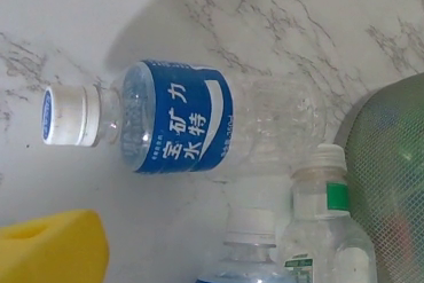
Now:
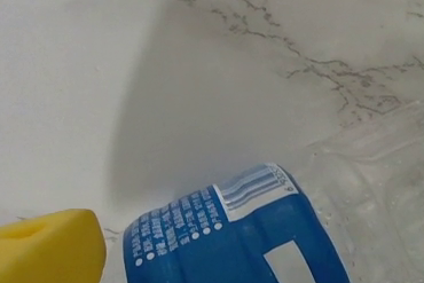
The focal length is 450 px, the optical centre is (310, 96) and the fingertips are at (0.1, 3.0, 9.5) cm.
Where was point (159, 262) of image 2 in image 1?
[163, 67]
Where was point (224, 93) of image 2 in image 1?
[177, 43]
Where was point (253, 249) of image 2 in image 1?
[201, 77]
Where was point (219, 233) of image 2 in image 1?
[188, 70]
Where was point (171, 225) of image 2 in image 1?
[166, 62]
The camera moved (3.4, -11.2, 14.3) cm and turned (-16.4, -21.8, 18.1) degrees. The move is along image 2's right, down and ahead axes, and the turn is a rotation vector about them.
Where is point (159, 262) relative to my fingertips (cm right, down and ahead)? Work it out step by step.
Match in image 1: (163, 67)
Lens distortion: small
With the camera's turn undone = (163, 67) rotated by (16.4, 21.8, -18.1) degrees = (313, -41)
Disparity in y = -41 - 262 = -303 px
Pixels from centre = -41 - 96 = -137 px
Depth = (focal length * move down - pixels from centre * move ahead) / disparity = (450 * (-11.2) - (-137) * 14.3) / (-303) = (-5040 - (-1959.1)) / (-303) = -3080.9 / (-303) = 10.2 cm
Right of the camera = (x - centre x) * depth / focal length = (159 - 310) * 10.2 / 450 = -3.4 cm
Down from the camera = (y - centre y) * depth / focal length = (262 - 96) * 10.2 / 450 = 3.8 cm
From the fingertips = (right, down, depth) - fingertips = (-3.4, 3.8, 10.2) - (0.1, 3.0, 9.5) = (-3.5, 0.8, 0.7) cm
Is that point where the fingertips would close? maybe
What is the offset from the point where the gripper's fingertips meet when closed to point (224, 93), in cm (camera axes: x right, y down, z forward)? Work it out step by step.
Match in image 1: (177, 43)
Lens distortion: small
With the camera's turn undone = (177, 43) rotated by (16.4, 21.8, -18.1) degrees = (317, -70)
Disparity in y = -70 - 93 = -163 px
Pixels from centre = -70 - 96 = -166 px
Depth = (focal length * move down - pixels from centre * move ahead) / disparity = (450 * (-11.2) - (-166) * 14.3) / (-163) = (-5040 - (-2373.8)) / (-163) = -2666.2 / (-163) = 16.4 cm
Right of the camera = (x - centre x) * depth / focal length = (224 - 310) * 16.4 / 450 = -3.1 cm
Down from the camera = (y - centre y) * depth / focal length = (93 - 96) * 16.4 / 450 = -0.1 cm
From the fingertips = (right, down, depth) - fingertips = (-3.1, -0.1, 16.4) - (0.1, 3.0, 9.5) = (-3.2, -3.1, 6.9) cm
Is that point where the fingertips would close? no
